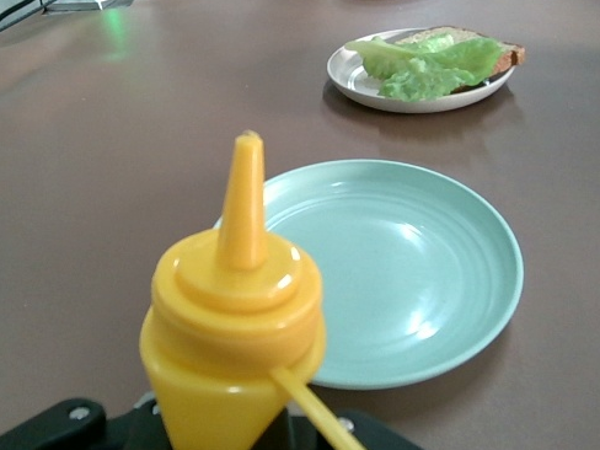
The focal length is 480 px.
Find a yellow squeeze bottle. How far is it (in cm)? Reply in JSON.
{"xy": [234, 332], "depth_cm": 9.7}
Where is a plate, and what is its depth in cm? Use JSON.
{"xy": [417, 256], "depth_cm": 31.8}
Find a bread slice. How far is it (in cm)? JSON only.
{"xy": [512, 55], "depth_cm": 47.0}
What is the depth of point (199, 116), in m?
0.545
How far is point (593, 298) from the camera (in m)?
0.281
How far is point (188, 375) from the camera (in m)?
0.101
